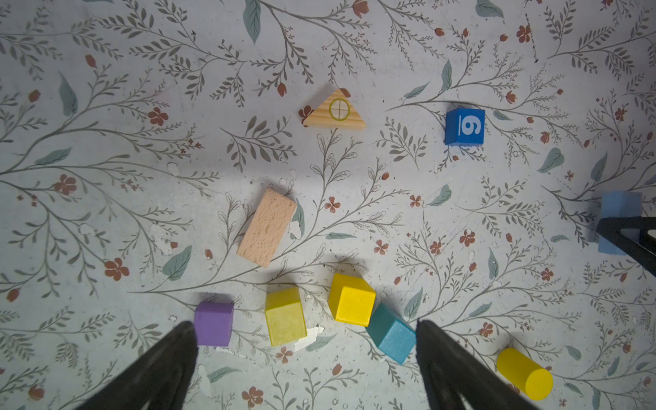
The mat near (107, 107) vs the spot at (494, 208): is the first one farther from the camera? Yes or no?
no
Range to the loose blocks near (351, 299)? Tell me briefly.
The distance between the lens and the loose blocks near (351, 299) is 19.4 cm.
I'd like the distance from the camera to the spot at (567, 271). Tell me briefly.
Looking through the camera, the spot at (567, 271) is about 25.4 cm away.
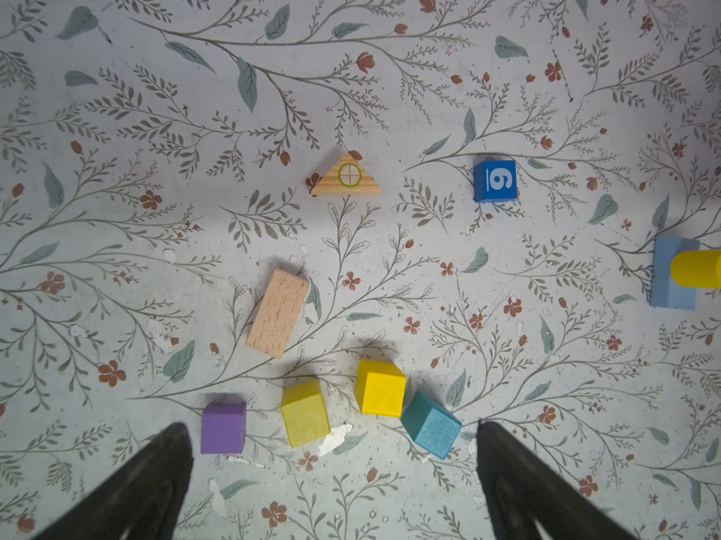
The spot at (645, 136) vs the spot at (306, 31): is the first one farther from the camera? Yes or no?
yes
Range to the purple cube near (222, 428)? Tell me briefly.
The distance between the lens and the purple cube near (222, 428) is 22.0 cm.
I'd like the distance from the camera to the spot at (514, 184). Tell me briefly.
Looking through the camera, the spot at (514, 184) is about 26.4 cm away.
